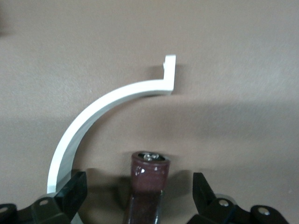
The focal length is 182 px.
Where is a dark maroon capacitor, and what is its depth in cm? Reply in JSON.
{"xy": [148, 174], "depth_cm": 12.7}
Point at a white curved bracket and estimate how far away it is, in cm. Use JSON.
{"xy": [100, 109], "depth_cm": 12.9}
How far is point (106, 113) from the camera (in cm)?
15.2
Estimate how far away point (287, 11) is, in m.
0.15
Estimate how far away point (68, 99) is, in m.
0.15
